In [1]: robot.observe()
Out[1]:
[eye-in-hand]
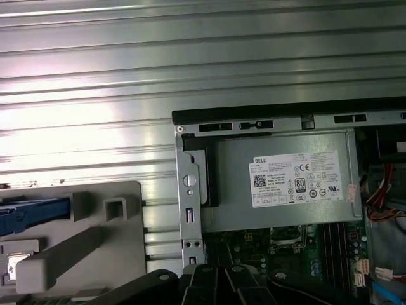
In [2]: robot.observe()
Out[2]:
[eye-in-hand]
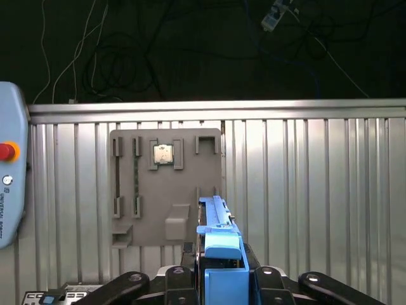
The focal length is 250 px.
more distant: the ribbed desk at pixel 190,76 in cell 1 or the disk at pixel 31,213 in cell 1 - The ribbed desk.
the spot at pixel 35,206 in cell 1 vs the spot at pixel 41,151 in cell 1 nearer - The spot at pixel 35,206 in cell 1.
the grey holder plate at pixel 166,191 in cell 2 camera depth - 46.8 centimeters.
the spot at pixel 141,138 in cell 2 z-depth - 46.6 centimeters.
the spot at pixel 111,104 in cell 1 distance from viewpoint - 37.6 centimeters.
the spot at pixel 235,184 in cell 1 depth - 21.2 centimeters.
